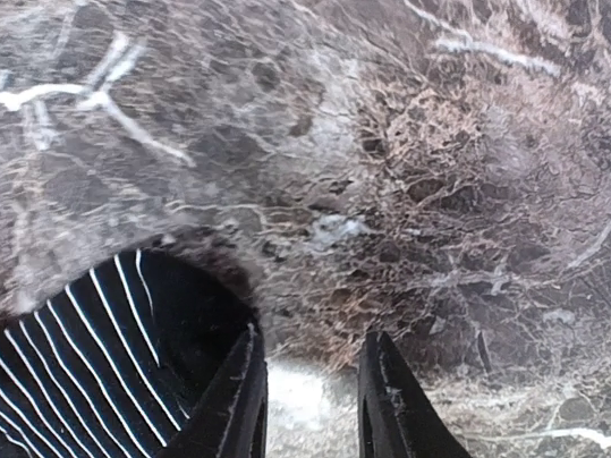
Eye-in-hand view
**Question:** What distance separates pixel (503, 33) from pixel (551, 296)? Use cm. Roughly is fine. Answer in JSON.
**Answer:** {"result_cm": 9}

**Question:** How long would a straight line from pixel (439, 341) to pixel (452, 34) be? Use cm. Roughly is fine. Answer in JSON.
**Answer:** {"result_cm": 10}

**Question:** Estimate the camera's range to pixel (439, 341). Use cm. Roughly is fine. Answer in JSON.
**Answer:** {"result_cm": 12}

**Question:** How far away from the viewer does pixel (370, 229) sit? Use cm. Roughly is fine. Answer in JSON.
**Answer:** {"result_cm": 12}

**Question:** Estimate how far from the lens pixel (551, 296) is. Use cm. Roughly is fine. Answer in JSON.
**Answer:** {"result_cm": 12}

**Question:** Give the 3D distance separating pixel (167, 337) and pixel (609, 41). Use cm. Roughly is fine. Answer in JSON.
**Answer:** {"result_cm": 20}

